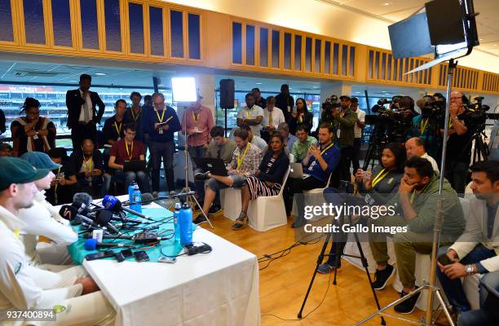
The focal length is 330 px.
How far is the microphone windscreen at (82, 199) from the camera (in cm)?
235.2
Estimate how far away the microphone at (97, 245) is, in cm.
179.5
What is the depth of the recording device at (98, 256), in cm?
168.1
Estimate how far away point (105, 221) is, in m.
2.04
